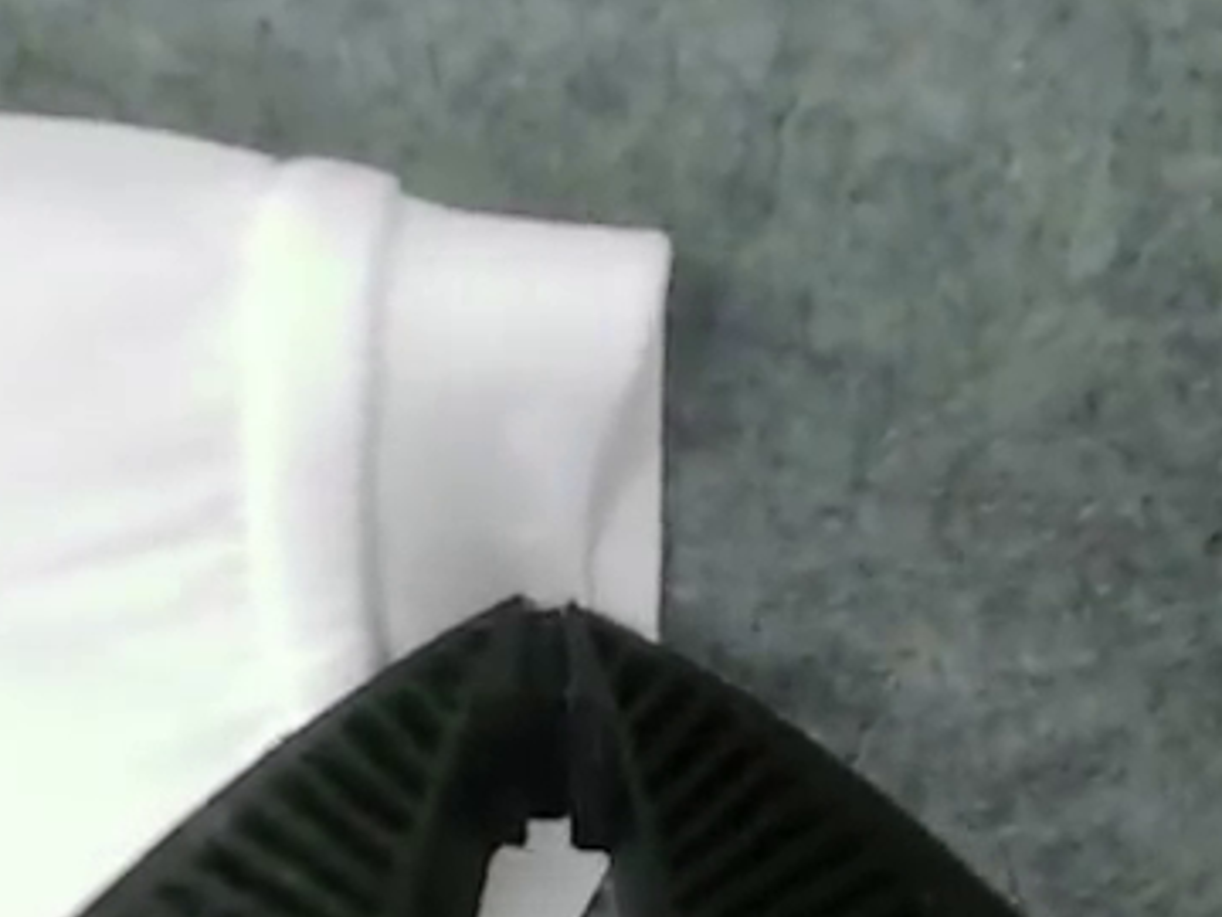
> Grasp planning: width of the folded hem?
2.1 cm
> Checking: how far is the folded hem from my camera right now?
11.0 cm
